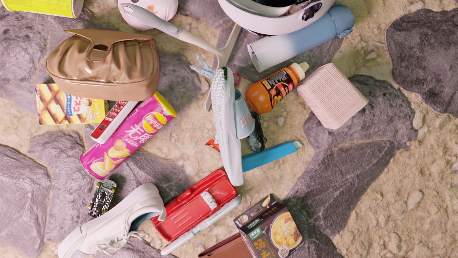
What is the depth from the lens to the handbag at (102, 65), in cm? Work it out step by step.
Edge pixels: (46, 60), (159, 71)
True size across the view ≈ 22.2 cm
Size in the image = √((159 - 46)² + (71 - 60)²) = 114 px
Focal length ≈ 330 px
Depth = focal length × true size / size in the image = 330 × 22.2 / 114 = 64.3 cm
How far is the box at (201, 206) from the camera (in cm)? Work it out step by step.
Edge pixels: (160, 252), (241, 196)
True size across the view ≈ 21.0 cm
Size in the image = √((241 - 160)² + (252 - 196)²) = 98 px
Depth = focal length × true size / size in the image = 330 × 21.0 / 98 = 70.7 cm
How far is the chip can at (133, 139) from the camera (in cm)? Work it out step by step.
Edge pixels: (86, 171), (167, 101)
True size across the view ≈ 22.4 cm
Size in the image = √((167 - 86)² + (171 - 101)²) = 107 px
Depth = focal length × true size / size in the image = 330 × 22.4 / 107 = 69.1 cm
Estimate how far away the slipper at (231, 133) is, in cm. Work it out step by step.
Edge pixels: (224, 67), (240, 185)
True size across the view ≈ 23.8 cm
Size in the image = √((240 - 224)² + (185 - 67)²) = 119 px
Depth = focal length × true size / size in the image = 330 × 23.8 / 119 = 66.0 cm
